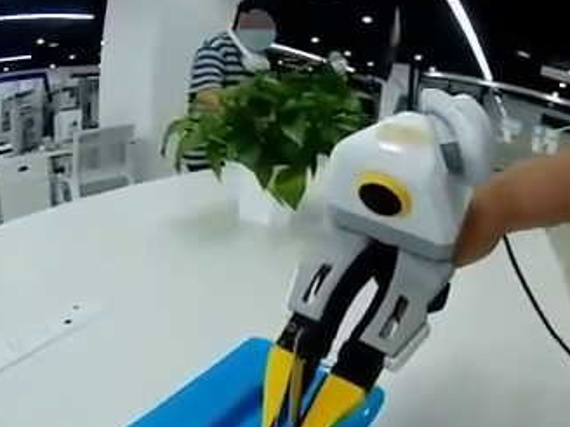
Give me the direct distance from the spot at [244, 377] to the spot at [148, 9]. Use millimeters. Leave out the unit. 3397
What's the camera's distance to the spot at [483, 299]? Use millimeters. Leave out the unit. 483
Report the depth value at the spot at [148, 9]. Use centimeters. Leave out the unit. 275.6
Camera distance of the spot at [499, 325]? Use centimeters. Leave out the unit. 41.5
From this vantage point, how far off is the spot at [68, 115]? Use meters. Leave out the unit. 2.927
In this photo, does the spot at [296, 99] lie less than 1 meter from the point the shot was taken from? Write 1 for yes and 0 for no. 1
